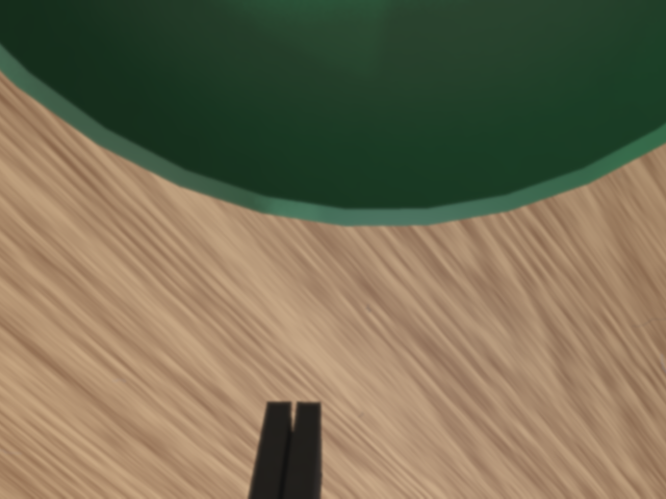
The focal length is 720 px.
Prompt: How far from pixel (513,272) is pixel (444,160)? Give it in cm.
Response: About 5.6 cm.

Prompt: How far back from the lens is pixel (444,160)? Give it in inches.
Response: About 5.1 in.

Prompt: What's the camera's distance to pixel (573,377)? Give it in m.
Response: About 0.187 m.

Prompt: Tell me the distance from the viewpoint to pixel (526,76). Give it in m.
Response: About 0.135 m.

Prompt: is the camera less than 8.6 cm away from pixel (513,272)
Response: No.

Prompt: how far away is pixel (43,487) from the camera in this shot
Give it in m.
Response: About 0.195 m.

